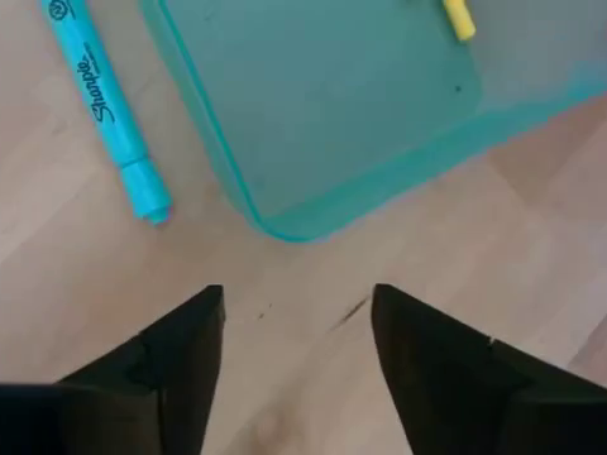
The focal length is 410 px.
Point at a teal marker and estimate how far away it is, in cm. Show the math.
Position in the image: (108, 104)
Edge pixels: (91, 116), (126, 100)
Size in the image = √((126 − 91)² + (116 − 100)²) = 38 px
Actual size ≈ 1.7 cm
Depth = focal length × actual size ÷ size in the image = 410 × 1.7 ÷ 38 = 18.3 cm
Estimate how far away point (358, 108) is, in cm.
22.7
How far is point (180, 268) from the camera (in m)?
0.202
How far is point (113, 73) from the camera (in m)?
0.181
